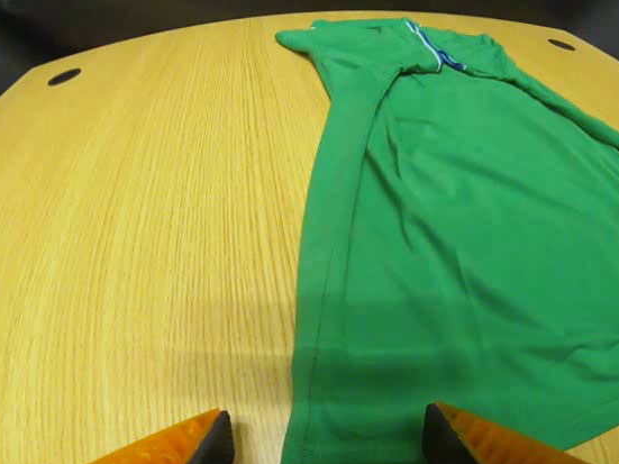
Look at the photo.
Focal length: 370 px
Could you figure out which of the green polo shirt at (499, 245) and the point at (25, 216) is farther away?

The point at (25, 216) is farther.

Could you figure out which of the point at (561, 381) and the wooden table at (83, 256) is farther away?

The wooden table at (83, 256) is farther.

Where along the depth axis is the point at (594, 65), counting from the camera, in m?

About 0.402 m.

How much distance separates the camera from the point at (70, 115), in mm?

About 330 mm from the camera.

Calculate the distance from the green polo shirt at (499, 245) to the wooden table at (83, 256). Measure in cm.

roughly 26.0 cm

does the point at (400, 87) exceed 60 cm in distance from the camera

No.

